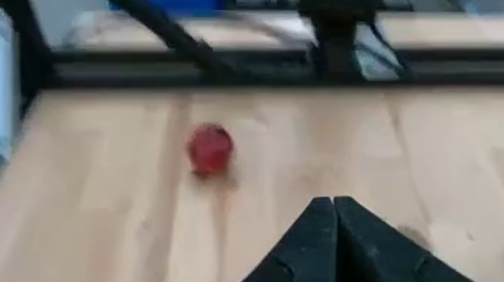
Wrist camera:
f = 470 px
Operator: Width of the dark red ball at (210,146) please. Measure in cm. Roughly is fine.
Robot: Around 4 centimeters
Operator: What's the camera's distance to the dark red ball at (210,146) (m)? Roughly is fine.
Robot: Around 0.45 meters
